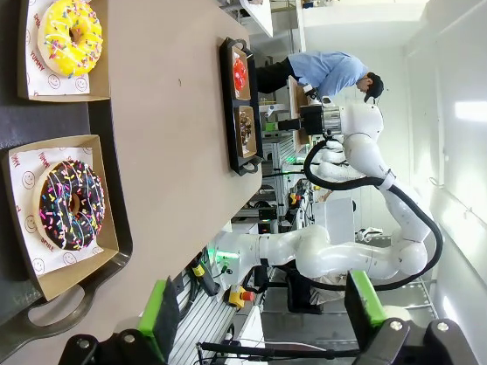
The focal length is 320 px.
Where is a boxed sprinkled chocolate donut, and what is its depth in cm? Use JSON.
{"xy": [55, 176], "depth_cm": 25.5}
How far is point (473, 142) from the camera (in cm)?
296.3
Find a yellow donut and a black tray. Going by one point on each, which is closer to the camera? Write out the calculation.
Yellow donut: pixel (69, 35), depth ~ 27.8 cm
Black tray: pixel (242, 166), depth ~ 92.8 cm
Comparison: 27.8 < 92.8
Closer to the camera: yellow donut
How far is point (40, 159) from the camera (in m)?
0.265
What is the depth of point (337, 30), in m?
4.349
